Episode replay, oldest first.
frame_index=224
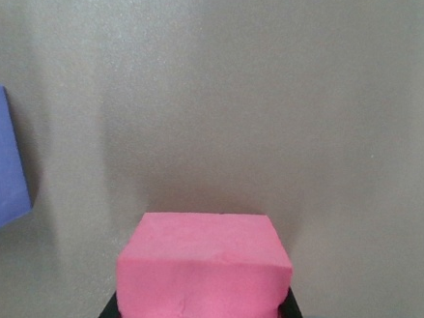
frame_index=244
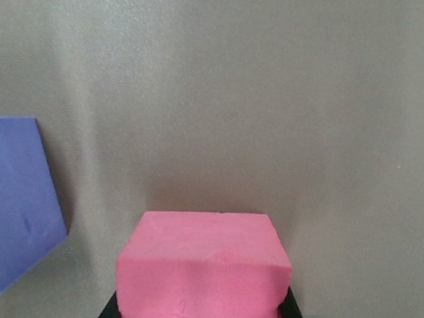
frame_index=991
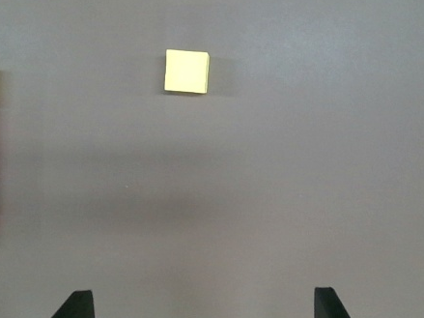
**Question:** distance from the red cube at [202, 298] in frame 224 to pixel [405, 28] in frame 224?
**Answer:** ~15.3 centimeters

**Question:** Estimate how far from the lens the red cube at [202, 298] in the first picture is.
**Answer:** ~12.5 centimeters

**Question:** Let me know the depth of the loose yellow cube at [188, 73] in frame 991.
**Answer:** ~56.4 centimeters

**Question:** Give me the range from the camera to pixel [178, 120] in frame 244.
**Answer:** ~17.8 centimeters

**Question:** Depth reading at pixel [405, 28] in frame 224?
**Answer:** ~17.4 centimeters

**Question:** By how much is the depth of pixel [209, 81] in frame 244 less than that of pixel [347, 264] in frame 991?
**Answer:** 49.1 centimeters

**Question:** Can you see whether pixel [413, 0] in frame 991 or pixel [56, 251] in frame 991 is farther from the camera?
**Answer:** pixel [56, 251] in frame 991

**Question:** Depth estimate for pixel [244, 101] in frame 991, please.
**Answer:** ~62.5 centimeters

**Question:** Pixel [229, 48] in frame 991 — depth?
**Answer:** ~61.1 centimeters

